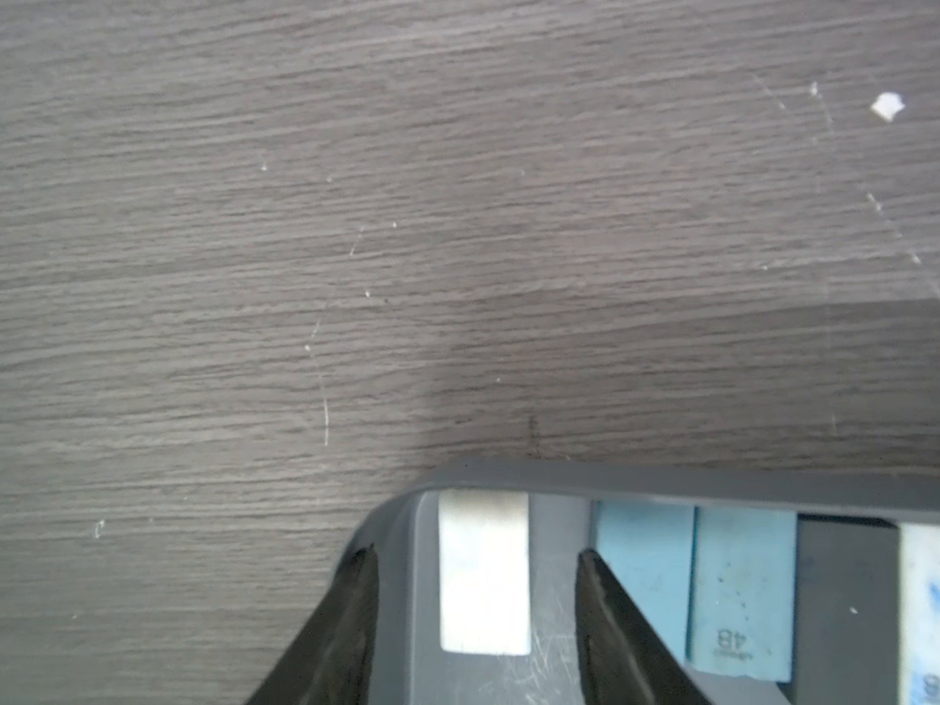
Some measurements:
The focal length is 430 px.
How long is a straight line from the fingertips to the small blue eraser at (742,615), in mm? Estimated at 70 mm.
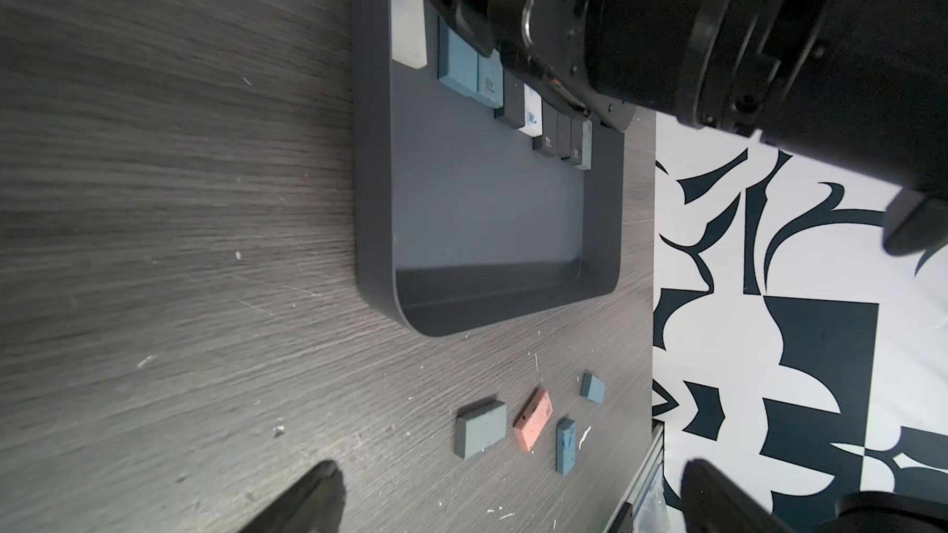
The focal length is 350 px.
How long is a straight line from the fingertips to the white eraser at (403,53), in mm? Estimated at 190 mm.
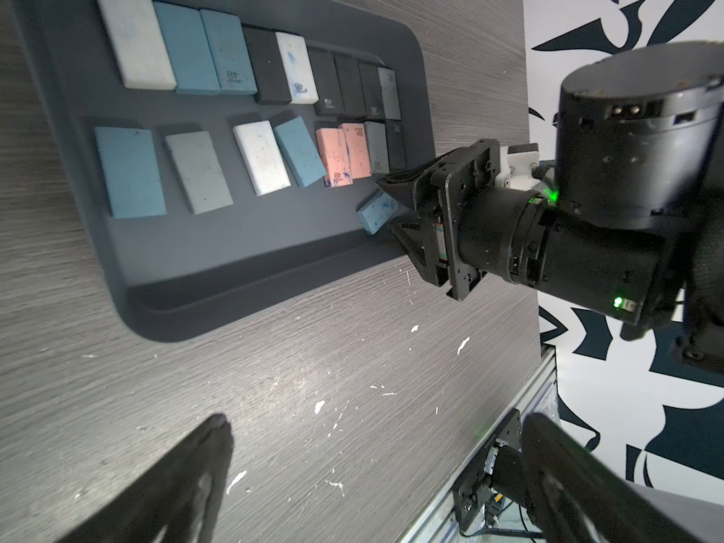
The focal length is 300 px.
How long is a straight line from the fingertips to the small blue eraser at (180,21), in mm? Estimated at 231 mm.
